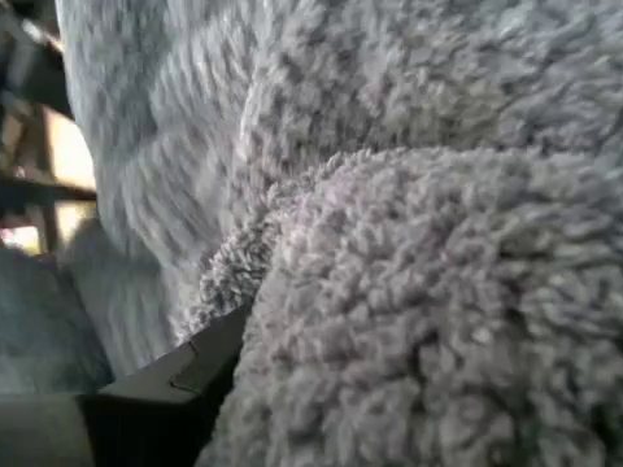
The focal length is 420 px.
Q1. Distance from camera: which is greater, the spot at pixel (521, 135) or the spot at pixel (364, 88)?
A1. The spot at pixel (364, 88) sits farther back.

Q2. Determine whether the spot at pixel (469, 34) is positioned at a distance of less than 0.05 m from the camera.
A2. no

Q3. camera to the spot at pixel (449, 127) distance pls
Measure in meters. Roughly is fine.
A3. That's 0.09 m.

